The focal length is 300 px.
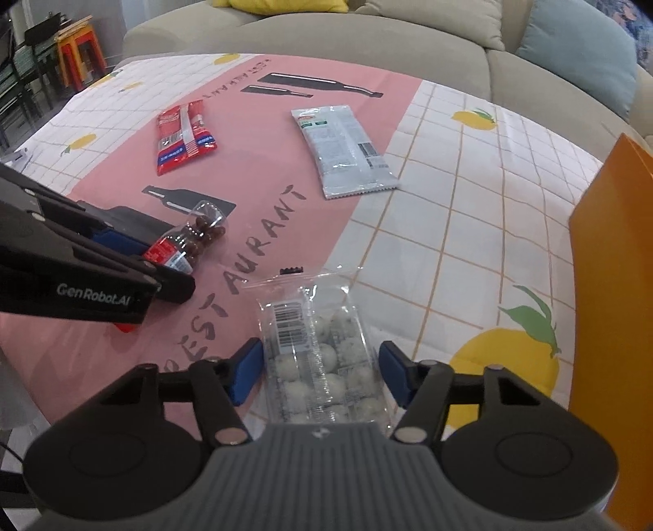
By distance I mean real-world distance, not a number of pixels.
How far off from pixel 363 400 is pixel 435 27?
0.931 meters

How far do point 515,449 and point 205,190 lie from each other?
0.250 meters

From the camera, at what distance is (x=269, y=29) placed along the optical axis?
550 millimetres

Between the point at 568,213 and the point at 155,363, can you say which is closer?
the point at 155,363

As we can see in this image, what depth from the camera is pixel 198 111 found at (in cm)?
28.9

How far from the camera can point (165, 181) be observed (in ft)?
0.784

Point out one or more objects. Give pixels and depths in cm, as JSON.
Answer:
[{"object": "beige sofa", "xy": [367, 45], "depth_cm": 46.6}]

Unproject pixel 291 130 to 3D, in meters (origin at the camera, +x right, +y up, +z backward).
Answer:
(-0.030, 0.141, -0.277)

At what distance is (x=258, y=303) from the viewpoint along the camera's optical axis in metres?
0.174

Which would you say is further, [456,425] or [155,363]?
[155,363]

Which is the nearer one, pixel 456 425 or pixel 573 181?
pixel 456 425

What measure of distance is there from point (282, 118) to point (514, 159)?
258 mm

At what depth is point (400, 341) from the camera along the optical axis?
0.542 ft

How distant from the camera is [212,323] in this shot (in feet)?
0.552

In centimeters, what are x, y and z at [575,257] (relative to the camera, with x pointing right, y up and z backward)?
(22.0, 1.5, -19.8)

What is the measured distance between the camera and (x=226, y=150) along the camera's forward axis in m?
0.261

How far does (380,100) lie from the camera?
0.324 metres

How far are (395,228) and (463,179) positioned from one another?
9.9 centimetres
